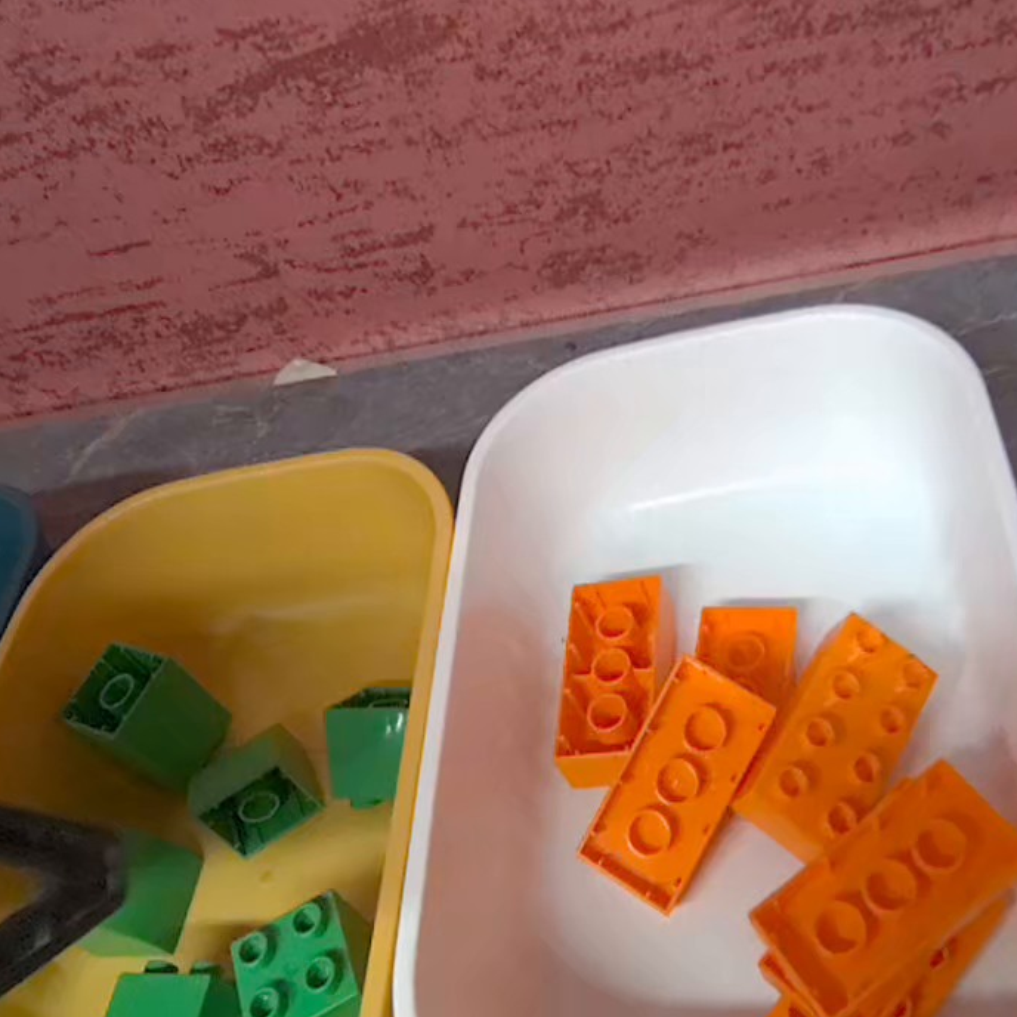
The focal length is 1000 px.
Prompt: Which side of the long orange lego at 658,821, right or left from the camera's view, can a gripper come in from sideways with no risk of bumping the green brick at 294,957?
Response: right

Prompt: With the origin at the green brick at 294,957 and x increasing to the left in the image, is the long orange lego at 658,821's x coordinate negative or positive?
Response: negative

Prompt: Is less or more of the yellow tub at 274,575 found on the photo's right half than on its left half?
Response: less

